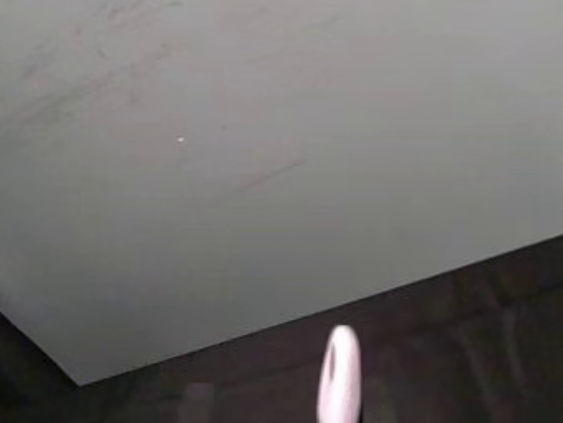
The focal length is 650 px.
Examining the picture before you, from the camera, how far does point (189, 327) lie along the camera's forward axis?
934mm

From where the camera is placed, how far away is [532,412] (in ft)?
1.08

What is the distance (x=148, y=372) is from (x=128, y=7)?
0.36 meters

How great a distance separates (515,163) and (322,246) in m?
0.25

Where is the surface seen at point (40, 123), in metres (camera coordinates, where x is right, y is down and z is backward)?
(-0.282, -0.103, -0.741)

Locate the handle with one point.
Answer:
(338, 407)

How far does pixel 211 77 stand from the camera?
0.69m

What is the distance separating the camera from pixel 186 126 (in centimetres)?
72.8

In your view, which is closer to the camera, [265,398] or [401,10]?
[265,398]

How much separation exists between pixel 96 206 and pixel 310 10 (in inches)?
14.50

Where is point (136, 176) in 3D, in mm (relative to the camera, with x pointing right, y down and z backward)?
(-175, -42, -777)

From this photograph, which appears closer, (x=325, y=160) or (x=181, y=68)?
(x=181, y=68)

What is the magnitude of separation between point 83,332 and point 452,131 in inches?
23.72

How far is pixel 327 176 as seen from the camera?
75.6 cm

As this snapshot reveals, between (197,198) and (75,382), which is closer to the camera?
(197,198)

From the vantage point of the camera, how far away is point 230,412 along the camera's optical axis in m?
0.43

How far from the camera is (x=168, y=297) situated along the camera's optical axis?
89.9 cm

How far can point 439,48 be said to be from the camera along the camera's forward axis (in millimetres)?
650
